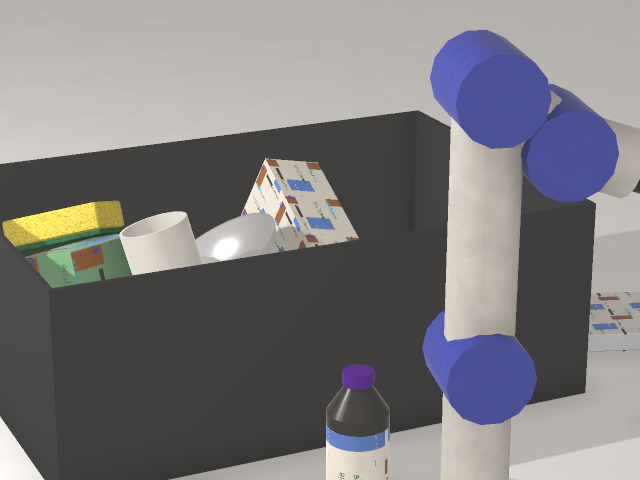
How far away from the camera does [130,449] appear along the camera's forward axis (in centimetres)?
175.6

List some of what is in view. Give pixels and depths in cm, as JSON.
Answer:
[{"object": "bottle", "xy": [357, 429], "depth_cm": 169.3}]

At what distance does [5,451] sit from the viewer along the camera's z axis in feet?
6.048

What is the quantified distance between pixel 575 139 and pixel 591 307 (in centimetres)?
70.0

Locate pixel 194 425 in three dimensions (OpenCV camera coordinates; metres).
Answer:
(-0.124, 0.183, 1.779)

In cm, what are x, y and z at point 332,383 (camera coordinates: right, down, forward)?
(1.3, 14.6, 183.4)

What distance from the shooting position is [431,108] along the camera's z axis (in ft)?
10.063

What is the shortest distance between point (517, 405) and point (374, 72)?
180.4 cm

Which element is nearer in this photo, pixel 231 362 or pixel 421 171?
pixel 231 362

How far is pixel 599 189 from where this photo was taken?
1.505 m

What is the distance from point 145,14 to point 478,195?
2.342 meters

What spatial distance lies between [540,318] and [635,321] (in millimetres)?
237

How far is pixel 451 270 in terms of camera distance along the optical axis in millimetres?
1534

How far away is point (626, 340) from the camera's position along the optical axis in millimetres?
2087

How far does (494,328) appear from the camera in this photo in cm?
153.6

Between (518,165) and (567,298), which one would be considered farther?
(567,298)

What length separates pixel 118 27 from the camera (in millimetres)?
3630

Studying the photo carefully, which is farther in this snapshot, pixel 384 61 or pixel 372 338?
pixel 384 61
